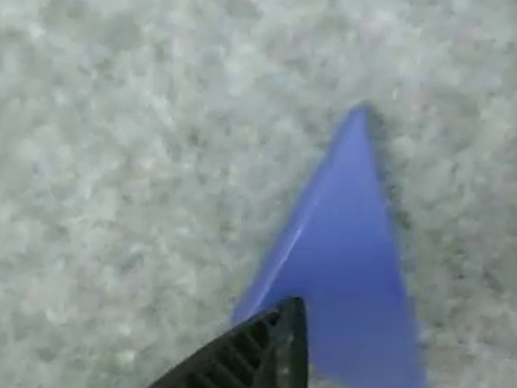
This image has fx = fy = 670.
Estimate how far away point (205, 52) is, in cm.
12.1
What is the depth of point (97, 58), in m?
0.118
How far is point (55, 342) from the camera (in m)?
0.132
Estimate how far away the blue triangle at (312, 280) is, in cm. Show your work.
True size ≈ 3.2 cm
Opposite edges: (243, 296), (398, 261)
Size in pixels = √((398 - 243)² + (296 - 261)²) = 159 px
Depth = focal length × true size / size in pixels = 670 × 3.2 / 159 = 13.5 cm
